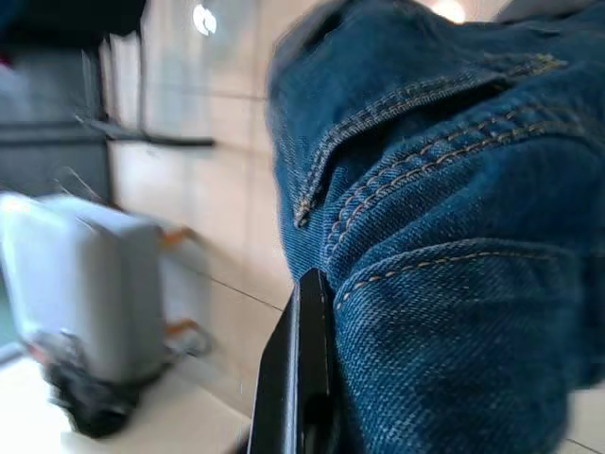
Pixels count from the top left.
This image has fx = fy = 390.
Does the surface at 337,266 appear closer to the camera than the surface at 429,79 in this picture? yes
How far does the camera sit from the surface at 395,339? about 6.6 cm
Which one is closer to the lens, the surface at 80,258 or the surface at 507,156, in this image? the surface at 507,156
